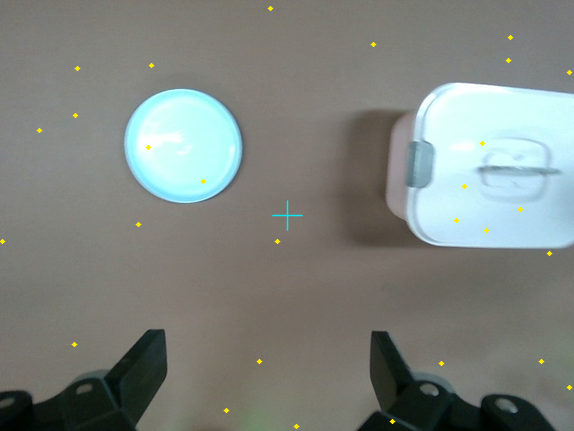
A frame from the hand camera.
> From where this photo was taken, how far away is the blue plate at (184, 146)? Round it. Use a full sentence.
The picture puts the blue plate at (184, 146) at a depth of 58 cm.
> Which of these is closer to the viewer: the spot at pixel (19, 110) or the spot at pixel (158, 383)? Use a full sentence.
Between the spot at pixel (19, 110) and the spot at pixel (158, 383), the one that comes first in depth is the spot at pixel (158, 383).
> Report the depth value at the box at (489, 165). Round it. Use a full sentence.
The z-distance from the camera to the box at (489, 165) is 51 cm.
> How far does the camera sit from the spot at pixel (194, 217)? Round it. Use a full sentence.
The spot at pixel (194, 217) appears at a camera distance of 61 cm.
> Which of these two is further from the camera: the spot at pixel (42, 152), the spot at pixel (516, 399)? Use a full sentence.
From the camera's viewpoint, the farther of the spot at pixel (42, 152) and the spot at pixel (516, 399) is the spot at pixel (42, 152).
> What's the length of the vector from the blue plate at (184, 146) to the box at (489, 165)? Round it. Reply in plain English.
Straight-line distance, the blue plate at (184, 146) to the box at (489, 165): 48 cm.
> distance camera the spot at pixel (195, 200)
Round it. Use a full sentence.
From where the picture was taken, the spot at pixel (195, 200) is about 59 cm away.
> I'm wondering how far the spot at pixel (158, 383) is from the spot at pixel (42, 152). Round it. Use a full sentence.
Going straight from the spot at pixel (42, 152) to the spot at pixel (158, 383) covers 57 cm.
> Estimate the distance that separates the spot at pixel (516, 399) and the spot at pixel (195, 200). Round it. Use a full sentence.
The actual distance between the spot at pixel (516, 399) and the spot at pixel (195, 200) is close to 55 cm.
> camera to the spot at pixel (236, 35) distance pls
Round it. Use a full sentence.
As far as I can tell, the spot at pixel (236, 35) is 58 cm from the camera.
